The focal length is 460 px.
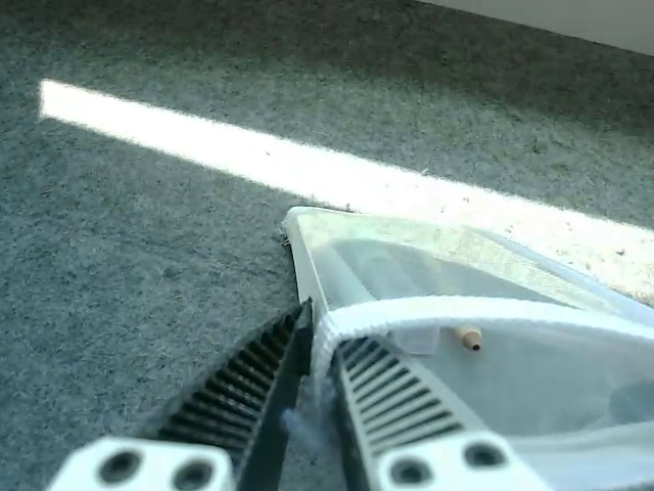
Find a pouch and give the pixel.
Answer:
[460, 308]

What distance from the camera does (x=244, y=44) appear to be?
38.1 cm

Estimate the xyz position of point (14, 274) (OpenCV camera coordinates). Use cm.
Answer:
(-19.2, 1.7, 28.4)

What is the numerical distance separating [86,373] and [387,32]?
0.346m

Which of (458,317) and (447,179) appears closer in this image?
(458,317)

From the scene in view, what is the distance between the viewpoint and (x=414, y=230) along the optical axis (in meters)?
0.287

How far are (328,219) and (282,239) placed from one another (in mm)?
35

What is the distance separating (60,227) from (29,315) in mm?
59

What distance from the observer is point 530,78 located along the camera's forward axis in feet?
1.269

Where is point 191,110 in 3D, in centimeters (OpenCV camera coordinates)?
(-10.2, -10.2, 34.8)

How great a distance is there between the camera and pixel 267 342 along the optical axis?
120mm

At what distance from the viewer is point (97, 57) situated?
14.32 inches

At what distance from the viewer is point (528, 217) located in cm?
32.8

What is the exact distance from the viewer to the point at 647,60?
1.335ft

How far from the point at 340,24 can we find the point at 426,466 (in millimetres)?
397

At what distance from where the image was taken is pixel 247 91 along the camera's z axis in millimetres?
360

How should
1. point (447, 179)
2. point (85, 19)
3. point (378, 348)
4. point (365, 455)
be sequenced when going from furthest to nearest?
point (85, 19)
point (447, 179)
point (378, 348)
point (365, 455)

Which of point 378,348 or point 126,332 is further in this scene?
point 126,332
